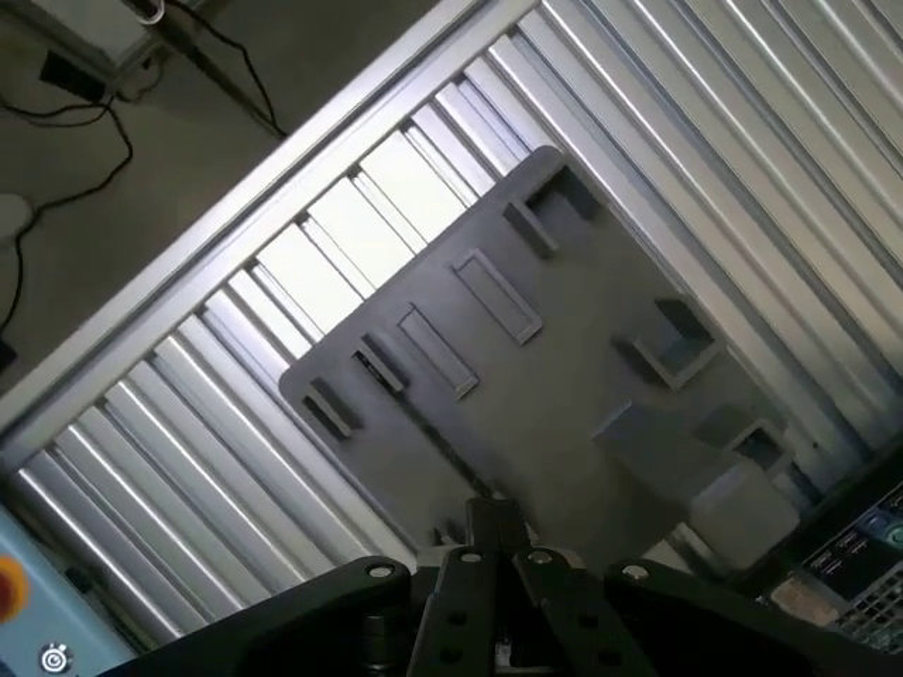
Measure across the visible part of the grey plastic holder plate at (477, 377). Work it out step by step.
Physical span ≈ 21.4 cm
Opposite edges: (411, 262), (656, 539)
Apparent span = √((656 − 411)² + (539 − 262)²) = 370 px
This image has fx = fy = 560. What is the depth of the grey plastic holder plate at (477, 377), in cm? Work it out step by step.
Depth = focal length × physical span / apparent span = 560 × 21.4 / 370 = 32.4 cm
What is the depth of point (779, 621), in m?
0.085
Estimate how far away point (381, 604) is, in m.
0.096
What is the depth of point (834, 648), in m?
0.079
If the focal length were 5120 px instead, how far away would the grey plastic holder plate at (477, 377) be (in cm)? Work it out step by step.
Depth = focal length × physical span / apparent span = 5120 × 21.4 / 370 = 296.1 cm
